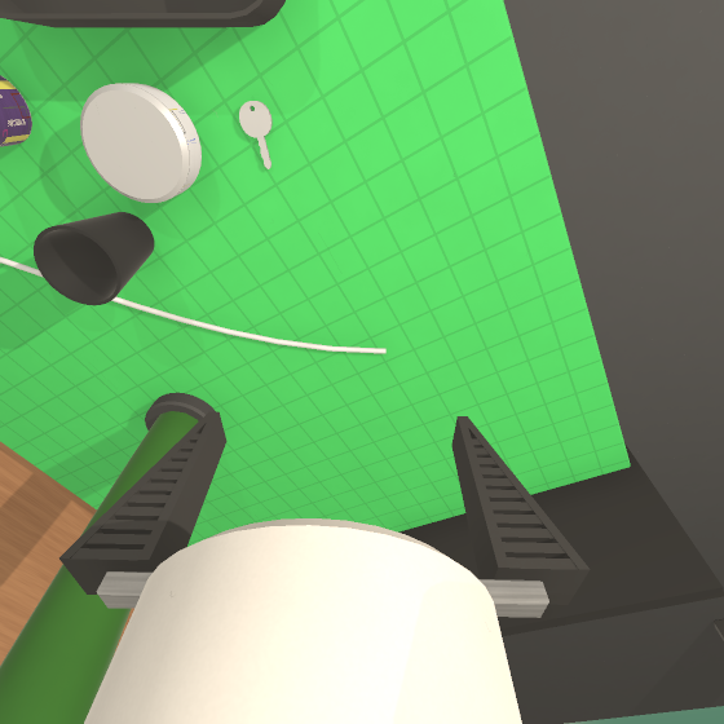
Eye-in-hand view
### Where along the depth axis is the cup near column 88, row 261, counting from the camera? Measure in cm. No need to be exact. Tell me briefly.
Roughly 37 cm.

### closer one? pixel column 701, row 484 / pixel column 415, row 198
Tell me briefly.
Pixel column 415, row 198 is closer.

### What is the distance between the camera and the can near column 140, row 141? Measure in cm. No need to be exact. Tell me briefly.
Around 32 cm.

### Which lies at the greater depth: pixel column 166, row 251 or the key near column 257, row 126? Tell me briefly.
Pixel column 166, row 251 lies farther out.

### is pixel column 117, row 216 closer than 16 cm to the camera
nope

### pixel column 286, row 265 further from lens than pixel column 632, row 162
nope

